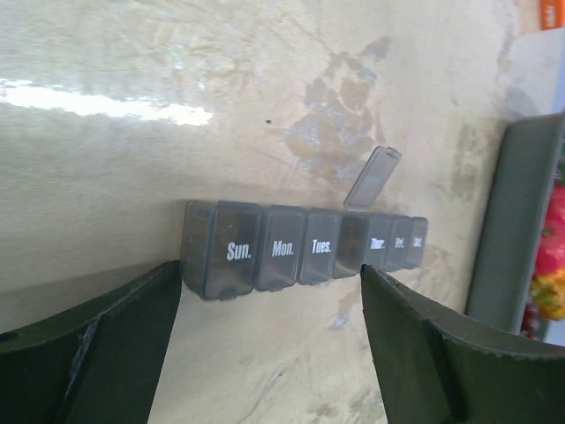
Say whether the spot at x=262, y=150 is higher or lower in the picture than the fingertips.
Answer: higher
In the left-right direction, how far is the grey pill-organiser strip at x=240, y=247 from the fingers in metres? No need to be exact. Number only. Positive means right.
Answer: -0.01
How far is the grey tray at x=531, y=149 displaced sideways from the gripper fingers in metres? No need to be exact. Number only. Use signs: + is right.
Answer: 0.29
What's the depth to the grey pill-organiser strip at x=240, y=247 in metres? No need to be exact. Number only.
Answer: 0.14
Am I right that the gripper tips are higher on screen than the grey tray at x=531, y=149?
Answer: no
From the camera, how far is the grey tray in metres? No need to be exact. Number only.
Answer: 0.39
